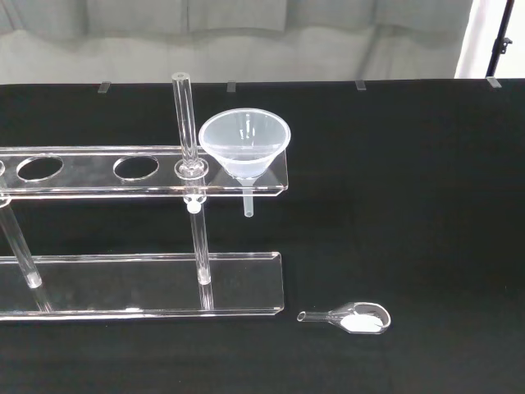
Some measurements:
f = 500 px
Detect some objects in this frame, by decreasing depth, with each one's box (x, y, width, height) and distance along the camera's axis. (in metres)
1. black metal stand: [486, 0, 28, 77]; 1.181 m
2. clear acrylic rack: [0, 73, 288, 247]; 0.625 m
3. clear glass tube: [0, 199, 42, 89]; 0.568 m
4. clear glass tube: [190, 204, 21, 81]; 0.558 m
5. clear plastic funnel: [199, 108, 91, 71]; 0.521 m
6. clear glass tube: [172, 72, 27, 95]; 0.461 m

